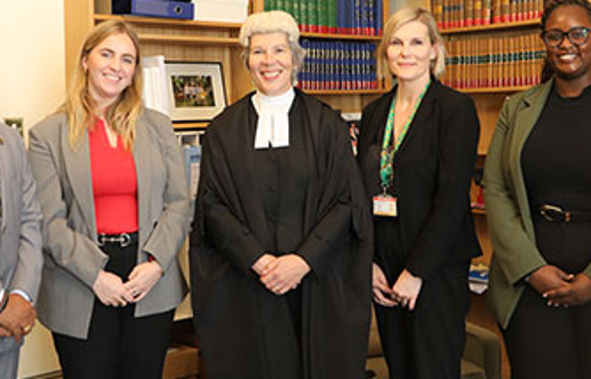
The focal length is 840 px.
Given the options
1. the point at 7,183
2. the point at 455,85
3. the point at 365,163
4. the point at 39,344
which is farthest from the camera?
the point at 455,85

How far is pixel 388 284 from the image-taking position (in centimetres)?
260

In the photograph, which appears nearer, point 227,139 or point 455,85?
point 227,139

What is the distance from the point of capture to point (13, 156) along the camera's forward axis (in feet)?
7.50

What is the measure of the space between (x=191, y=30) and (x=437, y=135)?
73.8 inches

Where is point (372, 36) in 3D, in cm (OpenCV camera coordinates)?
(41, -82, 446)

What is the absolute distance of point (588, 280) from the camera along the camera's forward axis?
2.29m

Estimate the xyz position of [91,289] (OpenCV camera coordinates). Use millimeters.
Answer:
(-582, 283, 2400)

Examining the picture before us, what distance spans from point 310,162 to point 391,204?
32 centimetres

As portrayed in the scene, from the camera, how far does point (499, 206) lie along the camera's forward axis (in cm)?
249

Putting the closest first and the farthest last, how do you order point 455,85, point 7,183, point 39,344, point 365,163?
point 7,183, point 365,163, point 39,344, point 455,85

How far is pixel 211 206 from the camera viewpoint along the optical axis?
96.6 inches

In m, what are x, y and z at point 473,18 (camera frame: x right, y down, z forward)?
(0.89, -0.85, 4.13)

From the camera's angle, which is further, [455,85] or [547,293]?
[455,85]

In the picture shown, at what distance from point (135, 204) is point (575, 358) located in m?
1.34

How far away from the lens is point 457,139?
2514mm

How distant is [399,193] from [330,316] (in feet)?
1.43

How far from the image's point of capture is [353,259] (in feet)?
8.14

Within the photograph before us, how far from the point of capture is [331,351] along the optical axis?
8.01ft

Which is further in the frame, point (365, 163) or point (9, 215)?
point (365, 163)

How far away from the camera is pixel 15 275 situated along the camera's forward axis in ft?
7.51

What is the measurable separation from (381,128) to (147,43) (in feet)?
5.46

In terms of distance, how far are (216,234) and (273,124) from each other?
362 mm
